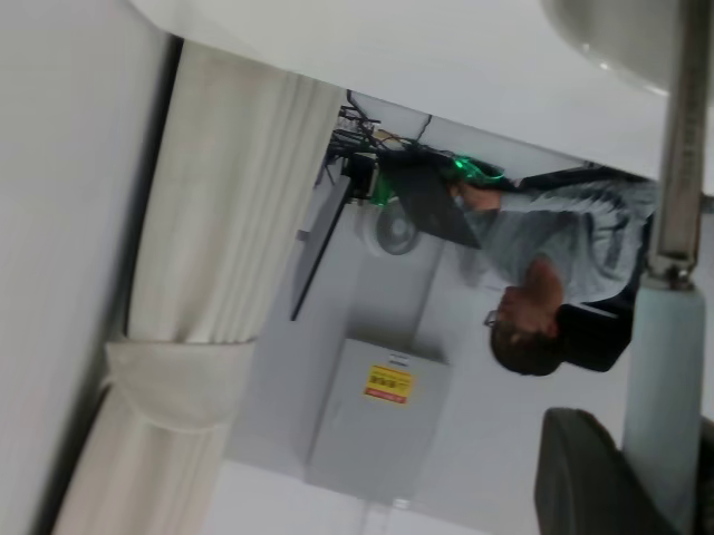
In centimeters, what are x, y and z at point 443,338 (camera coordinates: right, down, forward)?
(43.3, 30.8, 322.1)

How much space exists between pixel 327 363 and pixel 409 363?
0.394 m

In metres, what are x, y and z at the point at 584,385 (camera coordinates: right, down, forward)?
(1.089, 0.525, 3.210)

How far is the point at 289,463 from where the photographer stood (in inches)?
130.18

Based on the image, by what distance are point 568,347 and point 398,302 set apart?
1.088 metres

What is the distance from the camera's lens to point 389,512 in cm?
332.4

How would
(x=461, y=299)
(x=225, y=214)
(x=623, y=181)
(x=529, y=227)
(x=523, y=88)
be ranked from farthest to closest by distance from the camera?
(x=461, y=299) → (x=529, y=227) → (x=623, y=181) → (x=225, y=214) → (x=523, y=88)

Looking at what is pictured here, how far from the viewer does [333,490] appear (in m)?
3.319

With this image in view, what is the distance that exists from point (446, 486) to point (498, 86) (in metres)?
3.018

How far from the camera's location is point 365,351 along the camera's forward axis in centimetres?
321.2

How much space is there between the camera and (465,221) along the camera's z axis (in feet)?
5.648

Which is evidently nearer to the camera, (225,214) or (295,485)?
(225,214)

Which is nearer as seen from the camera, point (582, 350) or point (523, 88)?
point (523, 88)

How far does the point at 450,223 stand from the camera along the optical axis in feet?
5.901

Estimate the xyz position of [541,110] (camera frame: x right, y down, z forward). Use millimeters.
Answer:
(158, -136, 571)

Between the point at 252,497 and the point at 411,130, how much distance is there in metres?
2.458

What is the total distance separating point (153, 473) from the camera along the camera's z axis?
0.792 meters

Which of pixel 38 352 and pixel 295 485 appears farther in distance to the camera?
pixel 295 485

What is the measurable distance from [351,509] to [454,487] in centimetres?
51.1

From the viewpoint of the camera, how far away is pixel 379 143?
5.639 ft

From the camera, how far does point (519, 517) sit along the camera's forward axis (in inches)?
129.93

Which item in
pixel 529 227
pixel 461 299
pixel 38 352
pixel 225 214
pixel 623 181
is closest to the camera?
pixel 38 352

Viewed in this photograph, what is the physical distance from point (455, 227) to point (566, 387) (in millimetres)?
1730
